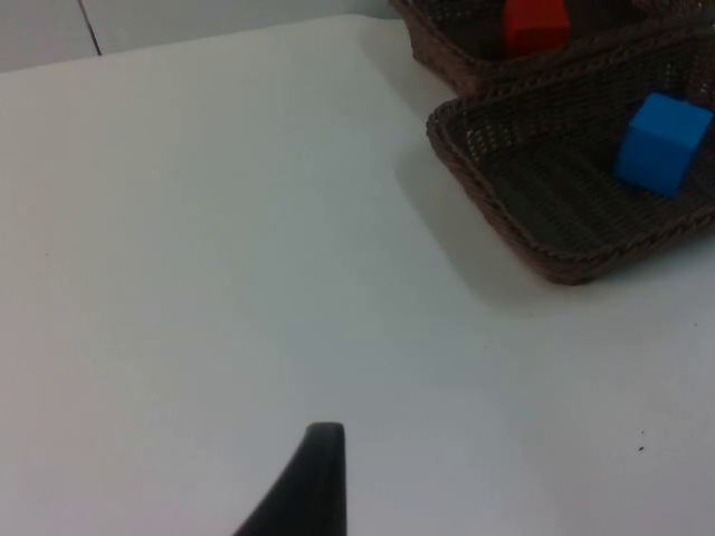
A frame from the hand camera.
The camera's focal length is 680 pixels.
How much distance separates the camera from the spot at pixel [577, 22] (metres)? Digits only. 0.694
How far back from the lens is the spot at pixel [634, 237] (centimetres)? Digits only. 44.2
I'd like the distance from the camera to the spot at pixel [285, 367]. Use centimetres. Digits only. 46.5
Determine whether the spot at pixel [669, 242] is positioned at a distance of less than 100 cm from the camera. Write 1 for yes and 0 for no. 1
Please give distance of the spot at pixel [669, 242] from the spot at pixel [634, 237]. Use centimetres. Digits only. 2.6
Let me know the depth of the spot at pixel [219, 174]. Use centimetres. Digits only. 59.4
